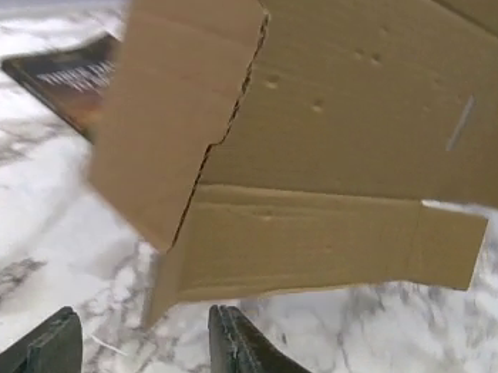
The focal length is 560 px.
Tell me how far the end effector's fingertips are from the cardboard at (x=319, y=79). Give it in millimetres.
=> Approximately 125 mm.
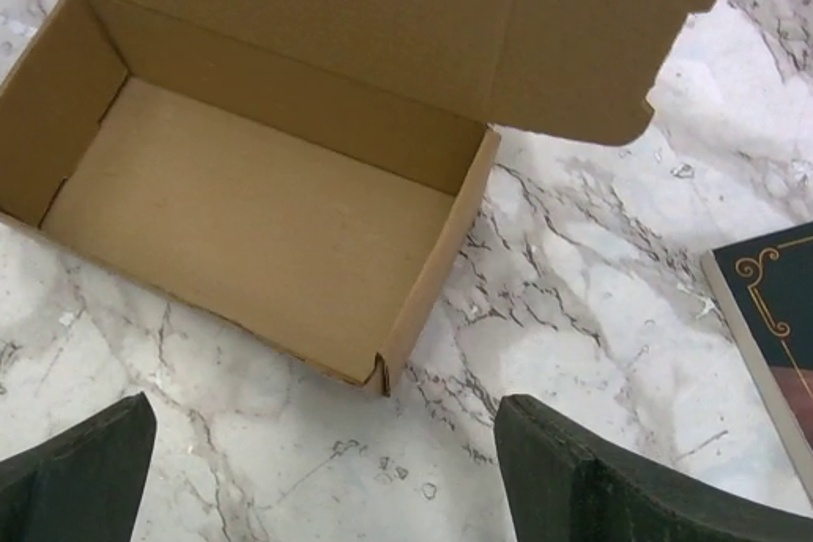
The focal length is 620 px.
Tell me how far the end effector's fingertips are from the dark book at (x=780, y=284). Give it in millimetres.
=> Approximately 185 mm.
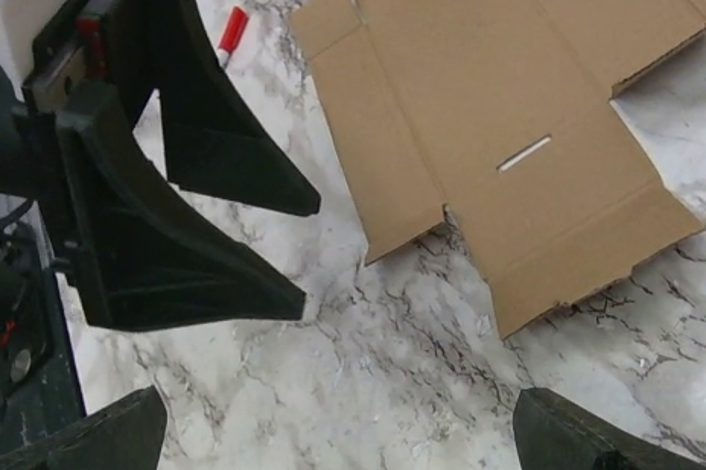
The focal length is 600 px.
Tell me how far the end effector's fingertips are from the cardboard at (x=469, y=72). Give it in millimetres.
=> Approximately 260 mm.
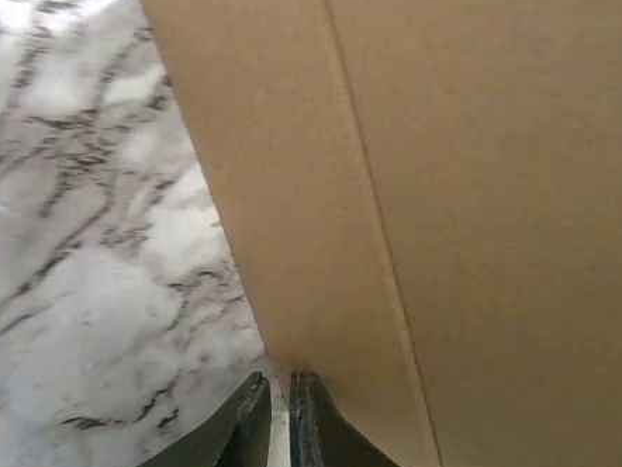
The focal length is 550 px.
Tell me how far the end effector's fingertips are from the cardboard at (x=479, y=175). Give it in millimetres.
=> Approximately 82 mm.
